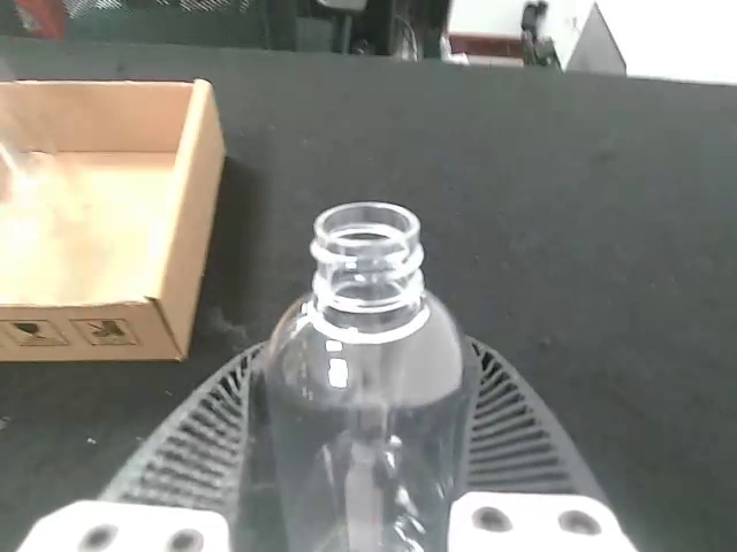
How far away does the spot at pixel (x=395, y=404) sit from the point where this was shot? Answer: 9.9 cm
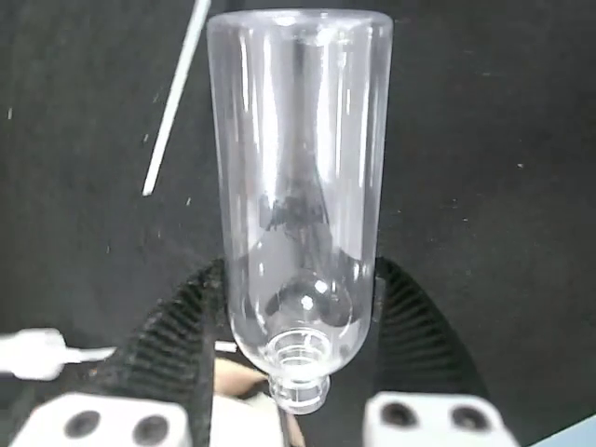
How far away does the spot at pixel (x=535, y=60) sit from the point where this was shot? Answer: 15.0 cm
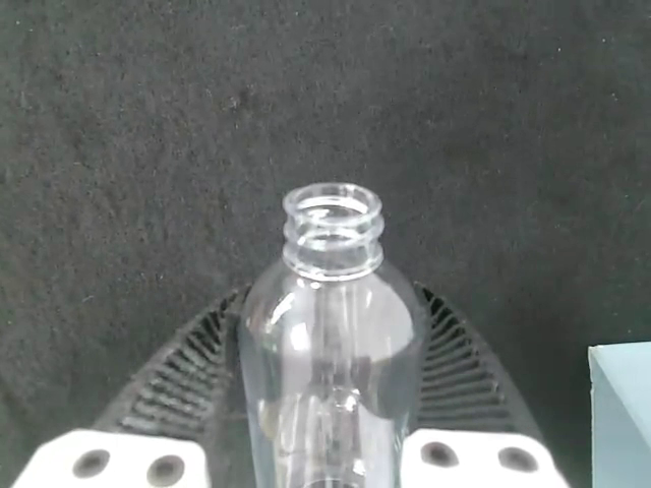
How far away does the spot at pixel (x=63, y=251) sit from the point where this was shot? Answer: 21.5 cm
